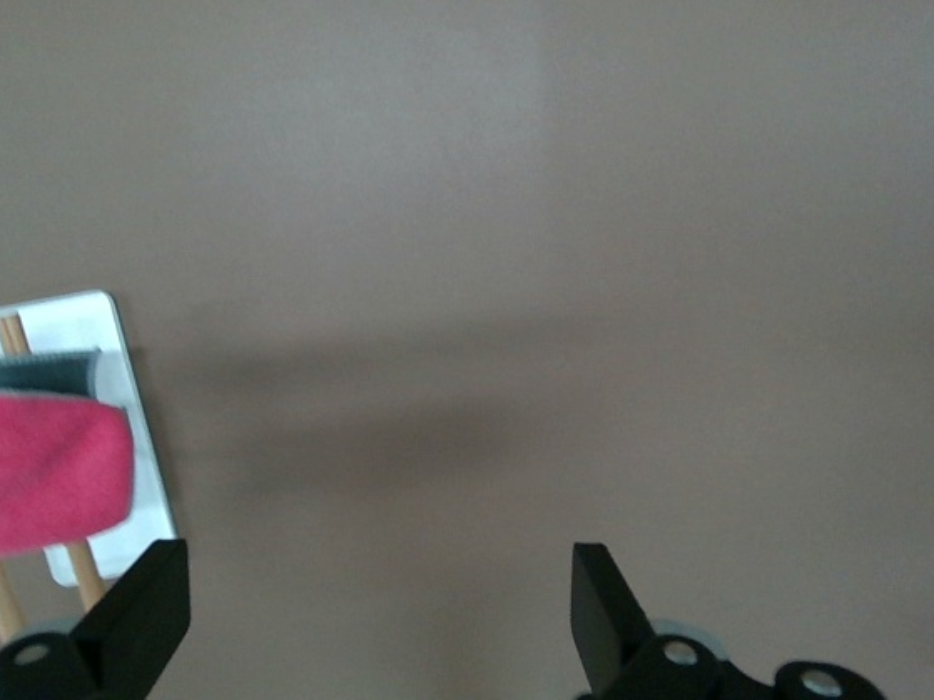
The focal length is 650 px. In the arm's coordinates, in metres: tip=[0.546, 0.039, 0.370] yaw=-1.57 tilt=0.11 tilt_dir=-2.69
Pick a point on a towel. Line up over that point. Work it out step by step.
Towel: at (2, 475)
Where the gripper would land: (390, 299)
Offset right in the picture ≈ -0.241 m
Offset up in the picture ≈ -0.079 m
Picture right, in the arm's axes = (cos(yaw), sin(yaw)) = (cos(-1.57), sin(-1.57)) = (0.001, -1.000)
Picture up, in the arm's axes = (-sin(yaw), cos(yaw)) = (1.000, 0.001)
Move = offset right * picture right + offset up * picture up = -0.241 * (0.001, -1.000) + (-0.079) * (1.000, 0.001) = (-0.079, 0.241) m
New position = tip + move = (0.546, 0.039) + (-0.079, 0.241) = (0.467, 0.280) m
Length of the move = sqrt((-0.079)^2 + 0.241^2) = 0.254 m
Lined up already (within 0.02 m)? 0.254 >= 0.02, so no
